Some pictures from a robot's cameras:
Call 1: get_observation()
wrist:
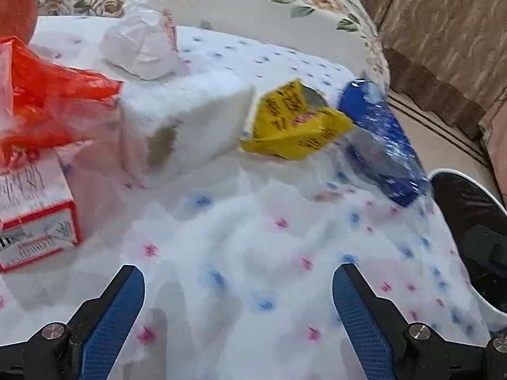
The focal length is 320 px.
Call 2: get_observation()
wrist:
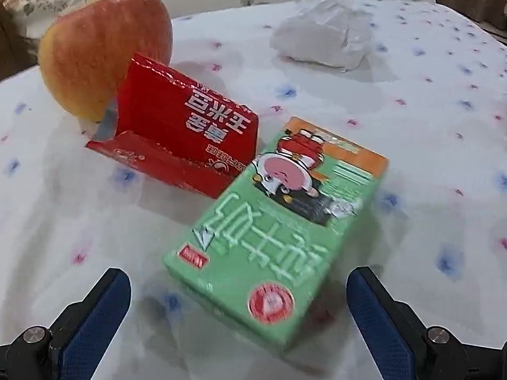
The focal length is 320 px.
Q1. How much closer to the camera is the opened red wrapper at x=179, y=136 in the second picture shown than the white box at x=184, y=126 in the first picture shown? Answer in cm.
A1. 3.2 centimeters

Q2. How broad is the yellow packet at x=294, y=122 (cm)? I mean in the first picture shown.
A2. around 6.2 centimeters

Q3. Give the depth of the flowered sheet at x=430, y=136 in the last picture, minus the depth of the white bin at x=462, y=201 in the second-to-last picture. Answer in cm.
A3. -17.9 centimeters

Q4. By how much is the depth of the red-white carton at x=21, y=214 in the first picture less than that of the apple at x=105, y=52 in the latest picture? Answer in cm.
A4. 4.4 centimeters

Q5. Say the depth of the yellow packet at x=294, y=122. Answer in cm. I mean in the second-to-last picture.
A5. around 18.3 centimeters

